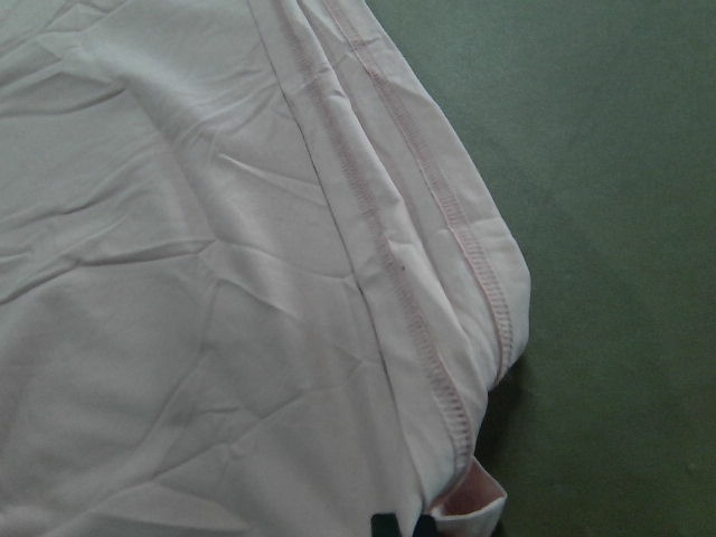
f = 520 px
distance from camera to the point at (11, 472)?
9.2 in from the camera.
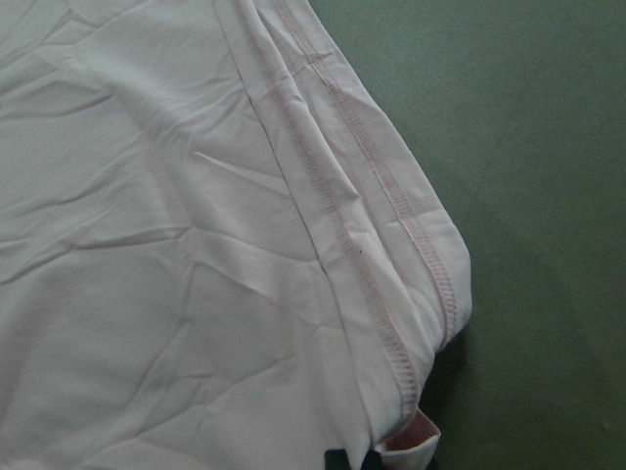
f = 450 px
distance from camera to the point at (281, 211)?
9.3 in from the camera.
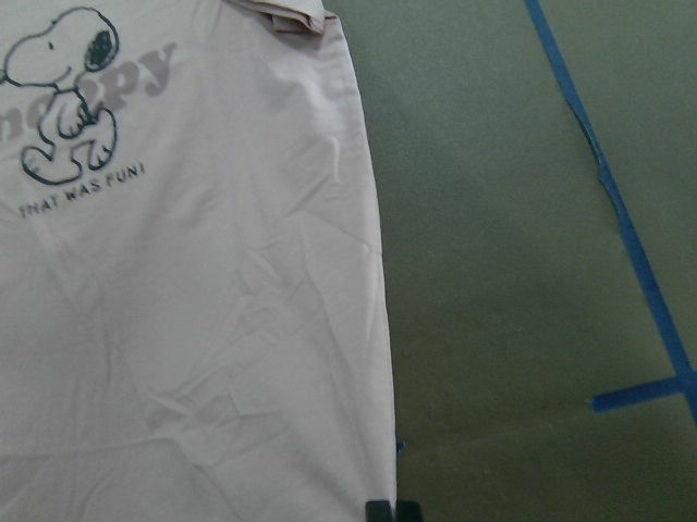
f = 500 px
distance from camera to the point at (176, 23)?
14.8 in from the camera.
